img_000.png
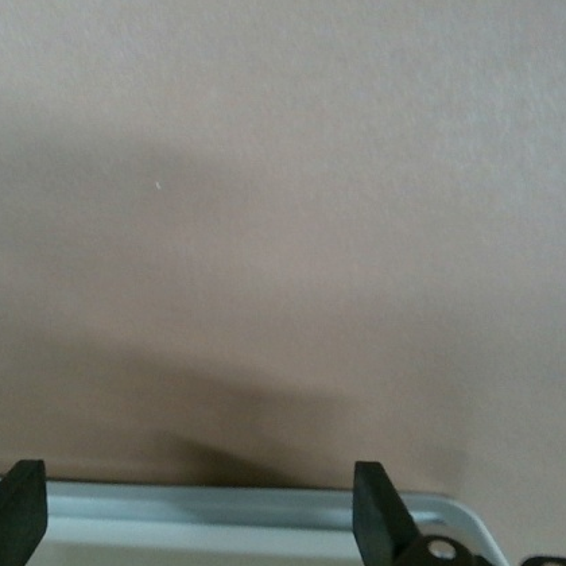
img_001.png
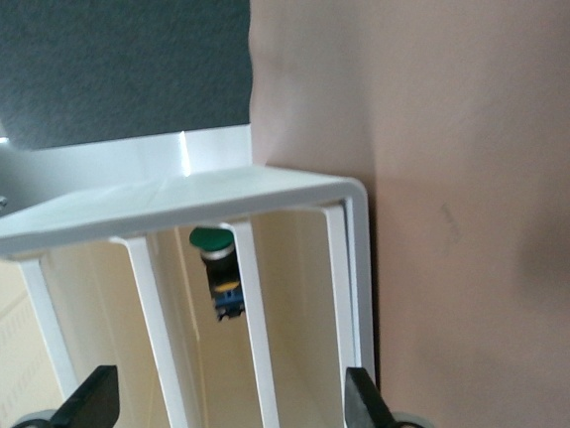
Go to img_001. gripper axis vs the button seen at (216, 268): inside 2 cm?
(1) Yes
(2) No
(2) No
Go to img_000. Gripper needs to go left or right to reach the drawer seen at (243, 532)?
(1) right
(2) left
(1) right
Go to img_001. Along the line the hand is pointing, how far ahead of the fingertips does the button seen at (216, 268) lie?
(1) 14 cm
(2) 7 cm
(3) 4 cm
(1) 14 cm
